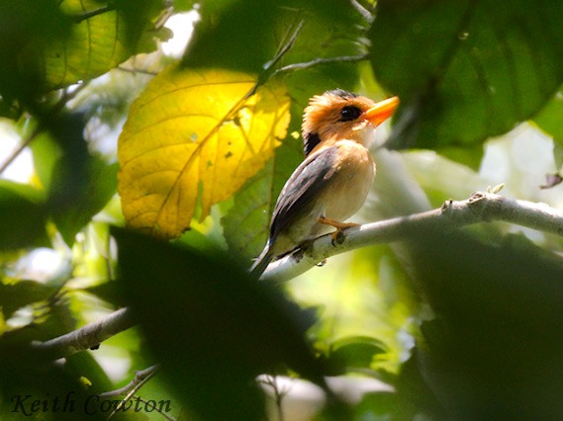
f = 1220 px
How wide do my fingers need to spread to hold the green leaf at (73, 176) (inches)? approx. 2.4 inches
